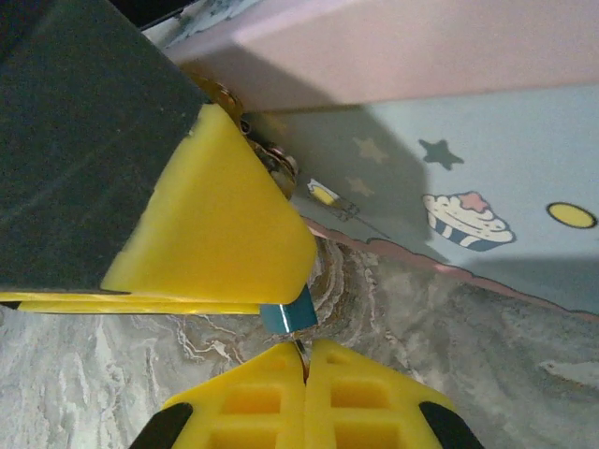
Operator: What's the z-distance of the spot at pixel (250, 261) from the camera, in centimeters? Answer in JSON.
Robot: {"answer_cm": 6.6}
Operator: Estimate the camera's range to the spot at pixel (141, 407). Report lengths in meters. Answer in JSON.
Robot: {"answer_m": 0.136}
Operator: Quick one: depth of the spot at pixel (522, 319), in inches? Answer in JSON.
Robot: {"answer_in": 3.7}
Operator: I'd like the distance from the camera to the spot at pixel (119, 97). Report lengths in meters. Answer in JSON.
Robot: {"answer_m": 0.054}
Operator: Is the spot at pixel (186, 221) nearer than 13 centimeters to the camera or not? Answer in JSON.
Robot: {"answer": true}
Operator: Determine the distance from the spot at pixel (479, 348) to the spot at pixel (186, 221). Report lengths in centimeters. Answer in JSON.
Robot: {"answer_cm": 8.1}
